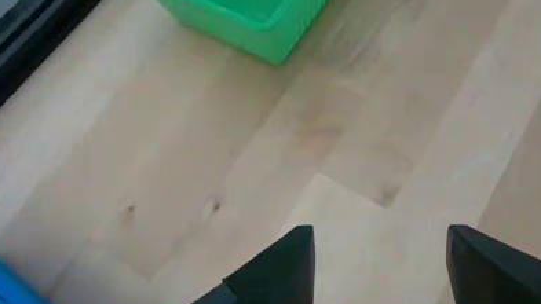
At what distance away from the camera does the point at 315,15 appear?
30.9cm

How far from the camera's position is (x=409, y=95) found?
27.2cm

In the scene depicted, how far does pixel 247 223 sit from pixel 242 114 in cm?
7.1

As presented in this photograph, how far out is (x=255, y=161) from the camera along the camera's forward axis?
0.275 m

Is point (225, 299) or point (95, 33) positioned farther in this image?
point (95, 33)

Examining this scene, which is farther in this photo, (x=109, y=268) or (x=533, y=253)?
(x=109, y=268)

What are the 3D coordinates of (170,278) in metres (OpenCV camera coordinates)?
(-0.055, 0.071, 0.257)

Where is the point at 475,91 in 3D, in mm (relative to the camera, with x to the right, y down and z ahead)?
(128, -38, 264)

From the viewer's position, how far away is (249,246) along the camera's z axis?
25.5cm

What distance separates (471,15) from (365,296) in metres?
0.197

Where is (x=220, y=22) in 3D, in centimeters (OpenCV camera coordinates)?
(-2.7, -7.4, 26.8)

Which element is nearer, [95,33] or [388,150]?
[388,150]

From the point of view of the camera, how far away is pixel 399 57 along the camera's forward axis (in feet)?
0.932

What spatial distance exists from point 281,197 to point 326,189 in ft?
0.089

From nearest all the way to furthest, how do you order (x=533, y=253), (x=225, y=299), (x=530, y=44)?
(x=225, y=299) < (x=533, y=253) < (x=530, y=44)

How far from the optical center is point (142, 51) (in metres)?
0.324

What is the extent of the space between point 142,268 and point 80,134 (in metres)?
0.101

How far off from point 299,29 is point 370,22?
52 mm

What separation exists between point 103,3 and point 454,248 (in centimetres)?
32.6

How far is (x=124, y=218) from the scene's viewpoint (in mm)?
277

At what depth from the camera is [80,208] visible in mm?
285

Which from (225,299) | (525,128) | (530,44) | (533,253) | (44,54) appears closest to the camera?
(225,299)

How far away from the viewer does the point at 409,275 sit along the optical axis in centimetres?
23.0
